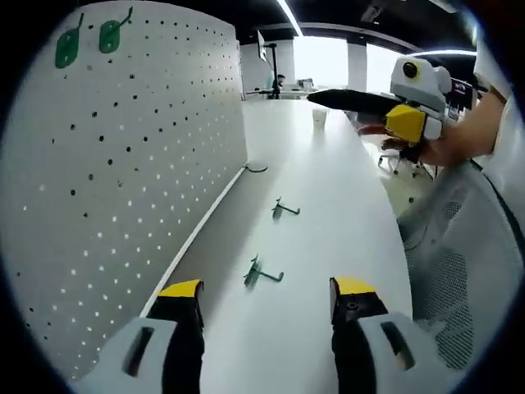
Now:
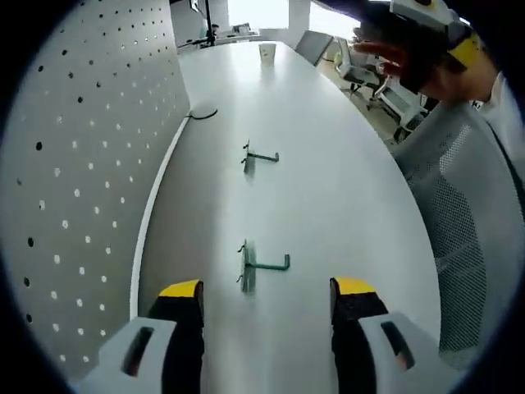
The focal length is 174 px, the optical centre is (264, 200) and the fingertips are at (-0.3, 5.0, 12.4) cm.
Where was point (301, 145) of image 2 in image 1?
[321, 206]
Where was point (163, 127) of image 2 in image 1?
[219, 171]
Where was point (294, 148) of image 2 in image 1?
[317, 207]
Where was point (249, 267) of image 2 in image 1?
[254, 271]
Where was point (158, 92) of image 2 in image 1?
[220, 132]
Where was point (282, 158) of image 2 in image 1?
[302, 213]
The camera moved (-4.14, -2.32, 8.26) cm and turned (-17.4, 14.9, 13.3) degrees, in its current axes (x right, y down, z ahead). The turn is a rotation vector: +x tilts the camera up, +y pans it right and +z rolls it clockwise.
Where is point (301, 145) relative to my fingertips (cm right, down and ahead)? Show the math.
Same point in image 1: (321, 206)
Lens distortion: small
Without the rotation = (321, 206) rotated by (17.4, -14.9, -13.3) degrees = (269, 145)
Shift in x = 269 - 301 = -32 px
Pixels from centre = 269 - 264 = 5 px
Depth = (focal length * move right - pixels from centre * move ahead) / shift = (174 * (-4.14) - 5 * 8.26) / (-32) = (-720.36 - 41.3) / (-32) = -761.66 / (-32) = 23.8 cm
Right of the camera: about 5.3 cm
Down from the camera: about -7.9 cm
From the fingertips = (right, down, depth) - fingertips = (5.3, -7.9, 23.8) - (-0.3, 5.0, 12.4) = (5.6, -12.9, 11.4) cm
Is that point where the fingertips would close? no
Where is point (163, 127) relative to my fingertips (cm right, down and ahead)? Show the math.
Same point in image 1: (219, 171)
Lens distortion: too large to triangulate
Estimated depth: about 20.3 cm
Right of the camera: about -14.6 cm
Down from the camera: about -10.5 cm
From the fingertips = (right, down, depth) - fingertips = (-14.6, -10.5, 20.3) - (-0.3, 5.0, 12.4) = (-14.3, -15.5, 7.9) cm
Is that point where the fingertips would close? no
